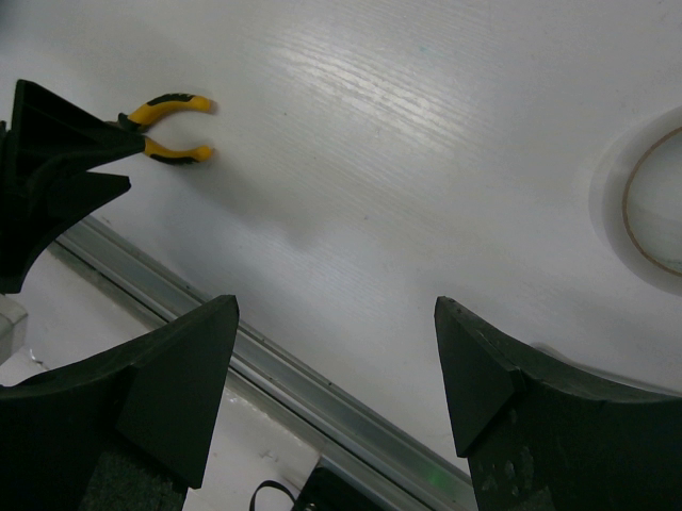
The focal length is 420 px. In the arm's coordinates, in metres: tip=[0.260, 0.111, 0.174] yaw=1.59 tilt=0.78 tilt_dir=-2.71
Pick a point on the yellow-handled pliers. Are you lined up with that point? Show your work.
Yellow-handled pliers: at (135, 122)
Going straight down, the gripper lands at: (427, 245)
Gap right in the picture: about -0.251 m
Gap up in the picture: about 0.094 m
Picture right, in the arm's axes = (cos(yaw), sin(yaw)) = (cos(1.59), sin(1.59)) = (-0.019, 1.000)
Picture up, in the arm's axes = (-sin(yaw), cos(yaw)) = (-1.000, -0.019)
Move = gap right * picture right + gap up * picture up = -0.251 * (-0.019, 1.000) + 0.094 * (-1.000, -0.019) = (-0.089, -0.253) m
Goal = tip + move = (0.260, 0.111) + (-0.089, -0.253) = (0.171, -0.142) m
Length of the move = sqrt((-0.089)^2 + (-0.253)^2) = 0.268 m
Lined up (within 0.02 m)? 0.268 >= 0.02, so no
